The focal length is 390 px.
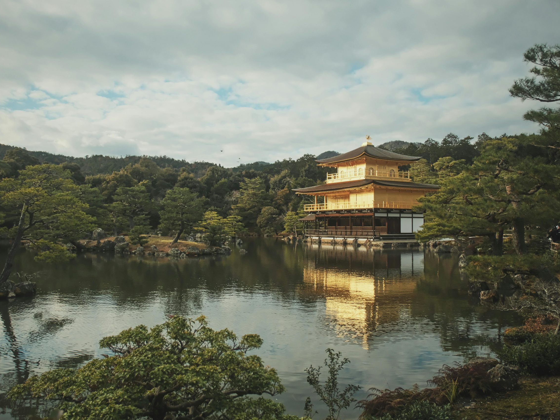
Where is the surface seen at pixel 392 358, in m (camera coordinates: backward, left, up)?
(-7.50, -2.16, -2.85)

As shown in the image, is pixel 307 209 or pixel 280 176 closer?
pixel 307 209

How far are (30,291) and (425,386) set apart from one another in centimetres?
1264

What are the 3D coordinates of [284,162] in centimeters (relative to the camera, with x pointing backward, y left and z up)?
(-7324, -83, 899)

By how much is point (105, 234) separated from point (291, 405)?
28.8 m

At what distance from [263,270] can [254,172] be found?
4337 centimetres

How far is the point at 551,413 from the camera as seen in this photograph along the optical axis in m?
4.64

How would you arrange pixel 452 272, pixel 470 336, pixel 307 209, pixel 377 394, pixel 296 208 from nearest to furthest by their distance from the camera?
pixel 377 394 < pixel 470 336 < pixel 452 272 < pixel 307 209 < pixel 296 208

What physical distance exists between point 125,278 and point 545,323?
1485 centimetres

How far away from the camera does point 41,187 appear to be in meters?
13.3

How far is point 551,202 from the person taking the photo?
28.4 ft

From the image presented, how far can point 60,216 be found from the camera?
1376 centimetres

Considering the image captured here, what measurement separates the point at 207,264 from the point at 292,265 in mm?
4683

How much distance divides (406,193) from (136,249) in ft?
80.2

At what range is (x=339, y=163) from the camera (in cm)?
3960

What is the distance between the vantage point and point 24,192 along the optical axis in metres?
12.3

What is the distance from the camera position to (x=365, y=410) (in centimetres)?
543

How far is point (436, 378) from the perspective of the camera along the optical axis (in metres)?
6.19

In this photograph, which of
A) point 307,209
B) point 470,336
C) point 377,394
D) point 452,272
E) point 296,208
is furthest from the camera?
point 296,208

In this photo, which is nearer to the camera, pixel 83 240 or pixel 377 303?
pixel 377 303

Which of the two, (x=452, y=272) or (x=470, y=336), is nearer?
(x=470, y=336)

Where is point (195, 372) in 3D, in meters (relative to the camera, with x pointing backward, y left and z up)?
(-3.62, 0.79, -1.53)

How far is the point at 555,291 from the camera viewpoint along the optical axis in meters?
7.65
